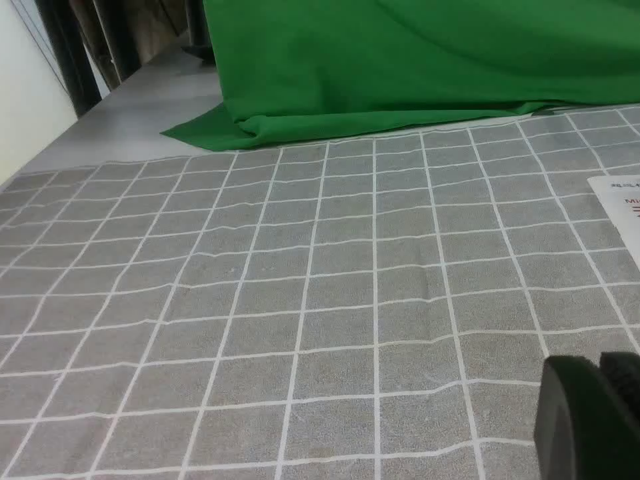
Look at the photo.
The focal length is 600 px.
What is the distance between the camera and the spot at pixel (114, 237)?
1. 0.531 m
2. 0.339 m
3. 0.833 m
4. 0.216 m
1

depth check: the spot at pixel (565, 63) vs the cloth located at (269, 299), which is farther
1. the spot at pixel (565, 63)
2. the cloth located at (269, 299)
1

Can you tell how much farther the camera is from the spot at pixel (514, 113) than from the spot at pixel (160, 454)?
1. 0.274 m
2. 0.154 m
1

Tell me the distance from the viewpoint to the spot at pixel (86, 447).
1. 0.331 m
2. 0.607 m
1

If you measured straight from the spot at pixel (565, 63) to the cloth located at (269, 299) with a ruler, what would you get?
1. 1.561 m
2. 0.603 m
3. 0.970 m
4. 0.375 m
4

